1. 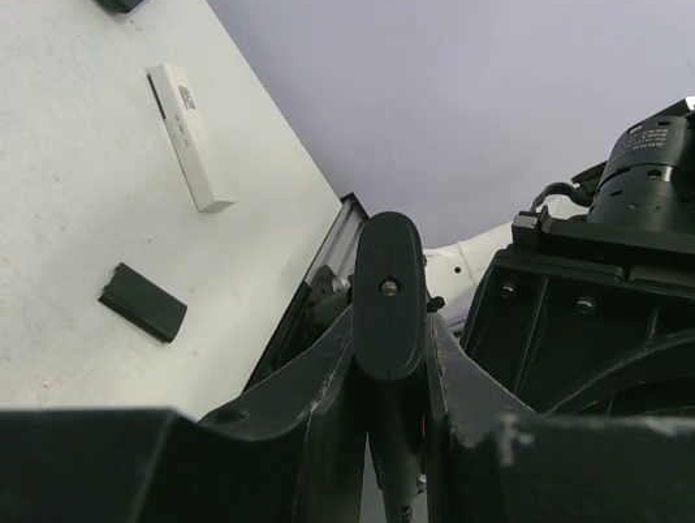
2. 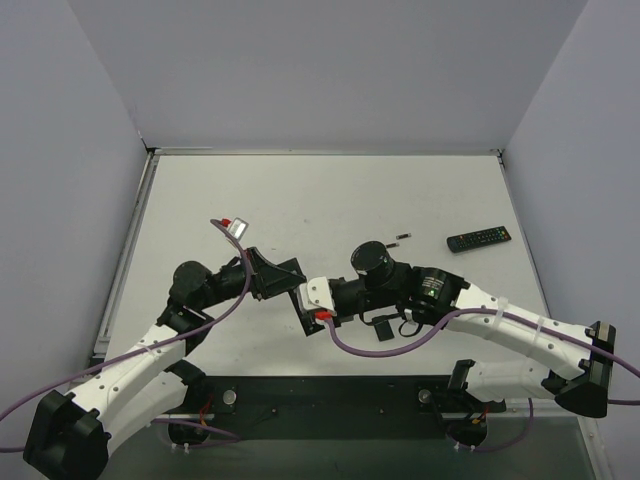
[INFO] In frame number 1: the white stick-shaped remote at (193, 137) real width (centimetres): 3
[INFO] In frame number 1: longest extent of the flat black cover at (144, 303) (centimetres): 6
